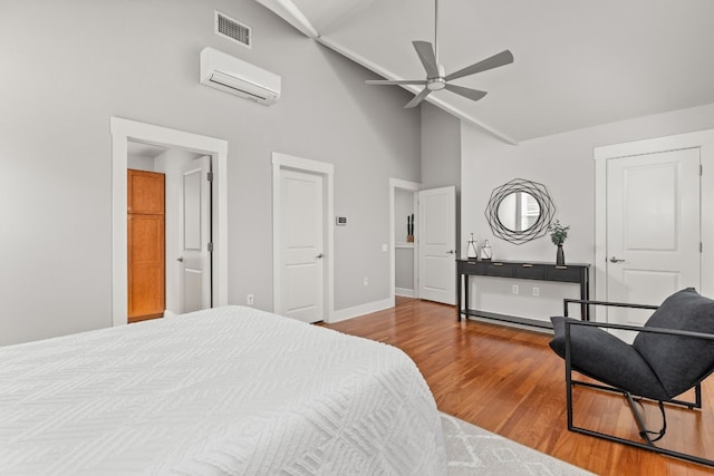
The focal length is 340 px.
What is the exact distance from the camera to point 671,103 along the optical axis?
3387 millimetres

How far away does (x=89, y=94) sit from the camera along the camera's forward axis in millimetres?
2654

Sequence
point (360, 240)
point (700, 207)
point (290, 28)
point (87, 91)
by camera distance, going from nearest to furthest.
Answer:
point (87, 91), point (700, 207), point (290, 28), point (360, 240)

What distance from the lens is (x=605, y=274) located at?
387 centimetres

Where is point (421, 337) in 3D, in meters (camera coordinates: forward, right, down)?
(3.95, 0.74, 1.15)

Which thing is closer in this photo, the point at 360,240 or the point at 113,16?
the point at 113,16

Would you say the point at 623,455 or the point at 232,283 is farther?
the point at 232,283

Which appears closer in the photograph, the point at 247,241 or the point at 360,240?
the point at 247,241

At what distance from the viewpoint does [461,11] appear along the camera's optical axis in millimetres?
2982

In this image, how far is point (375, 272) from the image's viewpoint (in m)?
5.29

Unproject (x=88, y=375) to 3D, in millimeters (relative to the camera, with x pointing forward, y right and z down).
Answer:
(1181, -928, 475)

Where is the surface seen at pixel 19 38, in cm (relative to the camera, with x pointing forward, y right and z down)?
(237, -234, -139)

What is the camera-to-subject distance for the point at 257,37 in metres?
3.72

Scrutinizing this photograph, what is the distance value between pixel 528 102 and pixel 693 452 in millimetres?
3310

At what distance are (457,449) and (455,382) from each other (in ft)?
2.96

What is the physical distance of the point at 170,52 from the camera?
3.07m

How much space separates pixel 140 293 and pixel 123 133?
8.41ft

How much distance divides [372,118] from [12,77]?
396 cm

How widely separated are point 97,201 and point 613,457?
12.5 feet

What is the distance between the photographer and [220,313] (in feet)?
6.79

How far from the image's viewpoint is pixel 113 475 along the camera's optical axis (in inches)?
27.4

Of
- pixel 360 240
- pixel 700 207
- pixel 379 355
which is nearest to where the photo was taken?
pixel 379 355

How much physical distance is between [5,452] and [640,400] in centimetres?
333
